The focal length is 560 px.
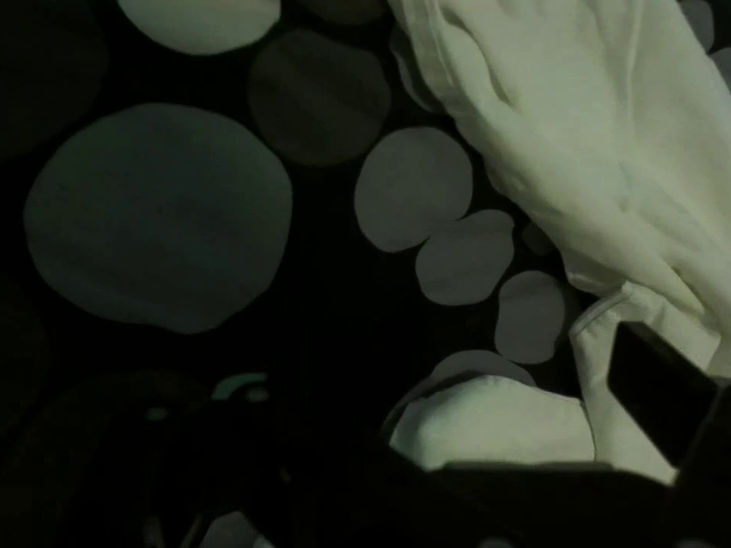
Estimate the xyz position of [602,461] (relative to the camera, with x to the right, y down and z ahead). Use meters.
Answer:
(0.109, 0.086, 0.259)

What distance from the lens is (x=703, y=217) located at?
0.899ft

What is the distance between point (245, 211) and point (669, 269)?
192mm

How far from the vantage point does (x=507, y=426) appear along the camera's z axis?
9.59 inches

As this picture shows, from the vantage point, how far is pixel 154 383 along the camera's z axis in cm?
19.1

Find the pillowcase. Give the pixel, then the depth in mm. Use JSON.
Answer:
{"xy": [630, 167], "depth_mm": 263}

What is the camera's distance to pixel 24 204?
0.172 m

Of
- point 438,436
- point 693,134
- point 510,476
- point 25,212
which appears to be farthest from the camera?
point 693,134

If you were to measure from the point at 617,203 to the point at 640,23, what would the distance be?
8.4 centimetres

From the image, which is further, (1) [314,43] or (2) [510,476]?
(1) [314,43]

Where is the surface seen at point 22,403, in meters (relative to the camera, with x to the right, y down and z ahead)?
(-0.108, 0.041, 0.173)

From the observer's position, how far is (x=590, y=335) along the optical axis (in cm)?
27.2

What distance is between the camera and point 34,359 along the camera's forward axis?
17.3 centimetres

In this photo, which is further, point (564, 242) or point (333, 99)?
point (564, 242)

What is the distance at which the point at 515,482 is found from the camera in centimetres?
9.3

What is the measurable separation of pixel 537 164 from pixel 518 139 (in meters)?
0.013

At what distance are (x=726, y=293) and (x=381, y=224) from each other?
0.166 metres

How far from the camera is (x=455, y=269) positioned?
255 millimetres
